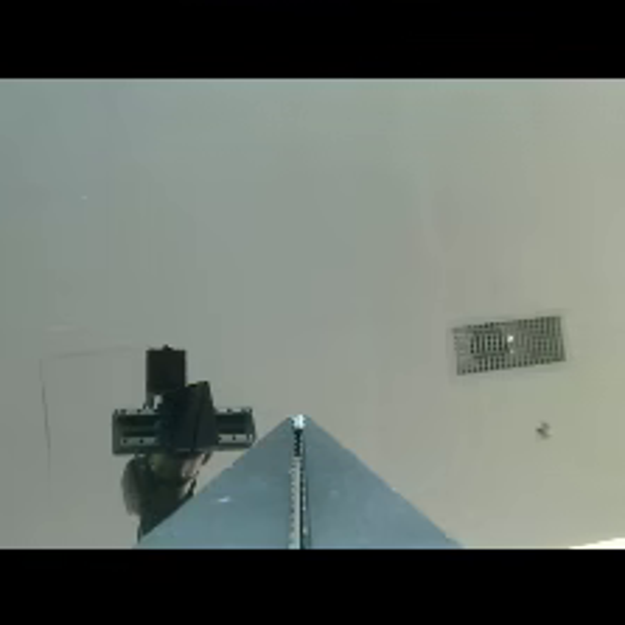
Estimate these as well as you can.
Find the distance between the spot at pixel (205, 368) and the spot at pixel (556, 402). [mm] 239 millimeters.
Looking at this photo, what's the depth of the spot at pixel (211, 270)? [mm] 395 millimeters.
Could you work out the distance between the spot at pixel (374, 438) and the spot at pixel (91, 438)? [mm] 170 millimeters.
